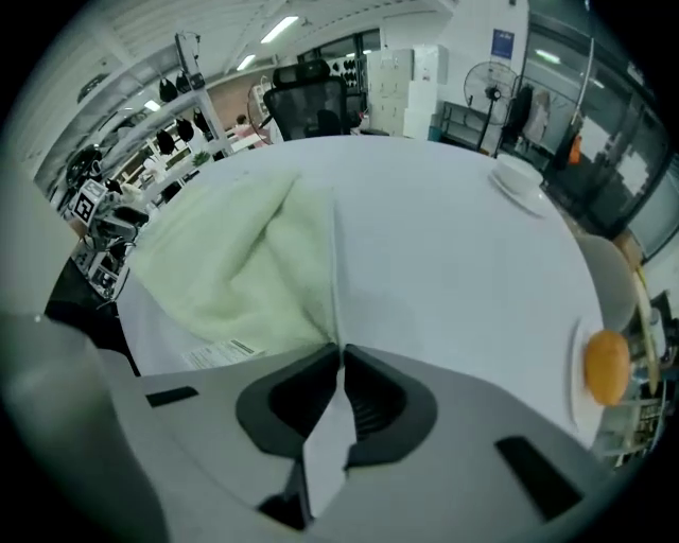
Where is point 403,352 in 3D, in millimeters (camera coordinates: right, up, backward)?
(49, -66, -113)

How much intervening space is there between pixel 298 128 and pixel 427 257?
3.790ft

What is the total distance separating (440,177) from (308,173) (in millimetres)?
241

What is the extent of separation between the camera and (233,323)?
5.42 inches

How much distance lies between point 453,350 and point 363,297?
0.090 m

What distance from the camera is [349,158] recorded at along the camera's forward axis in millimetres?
292

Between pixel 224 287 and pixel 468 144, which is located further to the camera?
pixel 468 144

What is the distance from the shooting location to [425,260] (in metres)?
0.152

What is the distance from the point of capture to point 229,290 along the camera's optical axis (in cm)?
15.5

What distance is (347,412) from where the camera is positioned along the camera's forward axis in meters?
0.097

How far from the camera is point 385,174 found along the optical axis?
0.799ft

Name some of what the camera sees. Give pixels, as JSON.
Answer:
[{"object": "white label", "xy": [218, 353]}]

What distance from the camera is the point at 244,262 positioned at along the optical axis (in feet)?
0.573

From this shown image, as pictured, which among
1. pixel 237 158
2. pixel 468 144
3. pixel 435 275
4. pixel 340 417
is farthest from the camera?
pixel 468 144

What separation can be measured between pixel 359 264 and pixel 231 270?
0.147m

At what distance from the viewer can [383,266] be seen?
0.155 m

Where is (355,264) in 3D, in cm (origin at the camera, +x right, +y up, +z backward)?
(1.4, 0.4, -15.9)

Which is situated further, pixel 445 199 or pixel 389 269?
pixel 445 199
